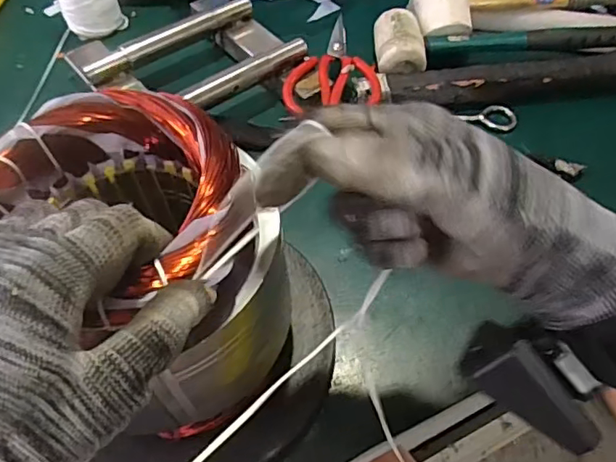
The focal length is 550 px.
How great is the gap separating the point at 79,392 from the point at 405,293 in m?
0.27

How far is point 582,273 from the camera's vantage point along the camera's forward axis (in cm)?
21.2

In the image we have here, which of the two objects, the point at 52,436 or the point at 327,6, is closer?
the point at 52,436

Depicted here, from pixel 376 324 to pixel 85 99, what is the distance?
241mm

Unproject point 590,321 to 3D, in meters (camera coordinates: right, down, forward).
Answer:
(0.118, 0.038, 0.223)

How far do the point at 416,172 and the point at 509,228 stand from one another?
41 mm

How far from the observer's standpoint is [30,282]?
7.48 inches

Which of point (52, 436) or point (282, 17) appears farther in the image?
point (282, 17)

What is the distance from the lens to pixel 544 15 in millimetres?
568

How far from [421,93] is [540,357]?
322 millimetres

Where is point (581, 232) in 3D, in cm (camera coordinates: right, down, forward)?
(10.7, 0.1, 20.8)

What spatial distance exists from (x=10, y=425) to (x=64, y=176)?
0.16m

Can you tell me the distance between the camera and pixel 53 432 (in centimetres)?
18.5

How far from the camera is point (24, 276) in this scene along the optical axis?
190 mm

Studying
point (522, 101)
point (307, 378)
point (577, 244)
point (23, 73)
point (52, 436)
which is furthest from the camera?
point (23, 73)

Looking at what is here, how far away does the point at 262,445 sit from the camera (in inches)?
13.61

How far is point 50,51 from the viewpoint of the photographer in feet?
1.95

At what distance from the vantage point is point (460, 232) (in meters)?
0.21

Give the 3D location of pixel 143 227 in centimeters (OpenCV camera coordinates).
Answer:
(-6.4, -0.2, 22.1)

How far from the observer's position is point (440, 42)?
538 mm

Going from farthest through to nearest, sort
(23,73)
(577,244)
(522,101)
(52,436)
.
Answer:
(23,73) > (522,101) > (577,244) > (52,436)

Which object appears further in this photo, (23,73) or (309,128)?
(23,73)

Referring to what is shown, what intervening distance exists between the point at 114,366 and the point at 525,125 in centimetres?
43.3
